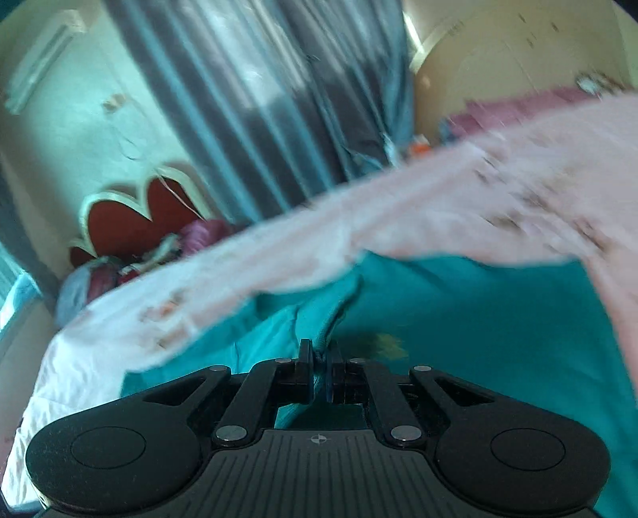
Query: Measure the spot at pixel (413,165) to the spot at pixel (76,393), straight line.
(a) 0.77 m
(b) 0.39 m
Result: (a)
Query: Farther one, the spot at pixel (567,199) or the spot at pixel (508,341)?
(a) the spot at pixel (508,341)
(b) the spot at pixel (567,199)
Result: (b)
Query: i need the depth for the spot at pixel (76,393)
(a) 0.74 m
(b) 0.41 m
(c) 1.32 m
Result: (b)
Query: the spot at pixel (423,161) further than 0.3 m from cam
(a) No
(b) Yes
Result: (b)
